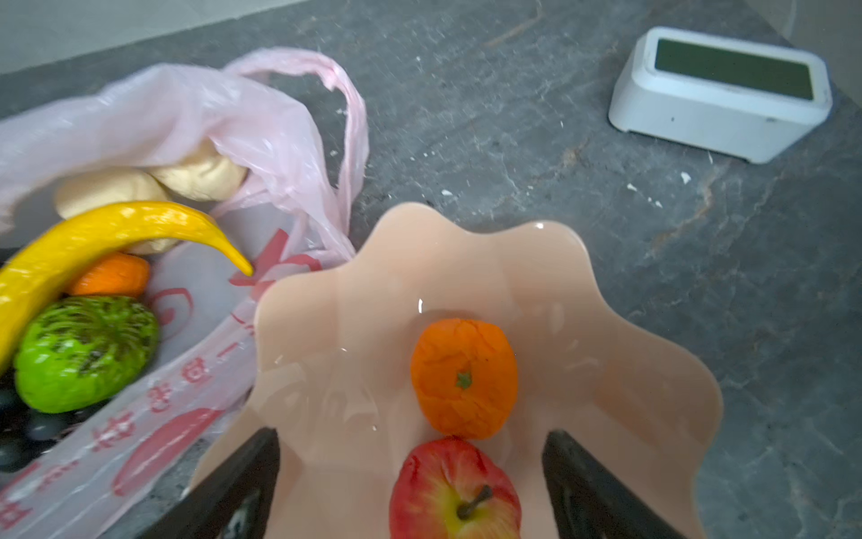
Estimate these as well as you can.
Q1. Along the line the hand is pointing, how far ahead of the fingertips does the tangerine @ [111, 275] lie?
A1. 14.6 centimetres.

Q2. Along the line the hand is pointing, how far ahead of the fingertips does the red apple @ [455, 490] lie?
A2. 1.8 centimetres.

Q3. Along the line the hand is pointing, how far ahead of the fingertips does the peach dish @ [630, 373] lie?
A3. 6.2 centimetres.

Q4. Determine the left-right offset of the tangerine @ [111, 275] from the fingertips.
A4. Looks like 22.8 centimetres left.

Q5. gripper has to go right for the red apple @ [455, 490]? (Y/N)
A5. Y

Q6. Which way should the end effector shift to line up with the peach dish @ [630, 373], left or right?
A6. Going by the photo, right.

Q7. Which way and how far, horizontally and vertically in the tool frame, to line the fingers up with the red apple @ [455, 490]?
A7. It's 2.1 centimetres right and 5.6 centimetres down.

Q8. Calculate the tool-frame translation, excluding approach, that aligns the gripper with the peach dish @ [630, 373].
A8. It's 12.2 centimetres right and 3.5 centimetres down.

